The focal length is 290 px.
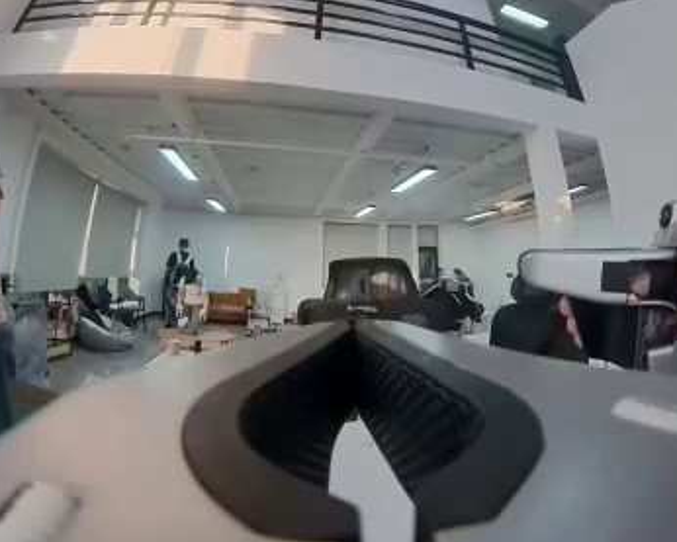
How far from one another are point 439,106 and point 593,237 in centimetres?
438.3

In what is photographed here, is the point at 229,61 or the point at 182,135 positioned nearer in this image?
the point at 229,61

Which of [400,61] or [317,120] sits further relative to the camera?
[317,120]

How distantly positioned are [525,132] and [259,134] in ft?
9.917

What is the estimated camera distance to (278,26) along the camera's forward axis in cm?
195.4

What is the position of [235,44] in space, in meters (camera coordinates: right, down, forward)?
(-0.806, -1.618, 1.687)

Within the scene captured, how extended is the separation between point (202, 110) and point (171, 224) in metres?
3.498

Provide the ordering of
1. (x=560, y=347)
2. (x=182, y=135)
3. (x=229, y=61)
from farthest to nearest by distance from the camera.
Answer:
(x=182, y=135), (x=229, y=61), (x=560, y=347)

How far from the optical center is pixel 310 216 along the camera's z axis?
232.25 inches

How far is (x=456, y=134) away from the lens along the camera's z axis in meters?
3.173

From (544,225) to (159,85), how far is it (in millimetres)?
3574

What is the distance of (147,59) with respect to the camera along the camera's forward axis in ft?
5.187

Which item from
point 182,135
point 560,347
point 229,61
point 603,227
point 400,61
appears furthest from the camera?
point 603,227

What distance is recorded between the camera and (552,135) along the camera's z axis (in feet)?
7.638

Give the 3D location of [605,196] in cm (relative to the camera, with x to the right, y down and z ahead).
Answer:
(460.5, -96.4, 389.1)

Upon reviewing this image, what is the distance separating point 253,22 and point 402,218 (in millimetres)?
4300

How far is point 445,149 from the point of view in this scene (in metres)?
3.686

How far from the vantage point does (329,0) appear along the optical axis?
2001mm

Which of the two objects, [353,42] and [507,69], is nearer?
[353,42]

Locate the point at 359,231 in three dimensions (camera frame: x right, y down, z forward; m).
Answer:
(0.388, -0.732, 5.607)

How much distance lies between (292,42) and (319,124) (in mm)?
1131

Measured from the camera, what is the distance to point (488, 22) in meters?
2.512

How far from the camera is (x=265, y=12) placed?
1.920m
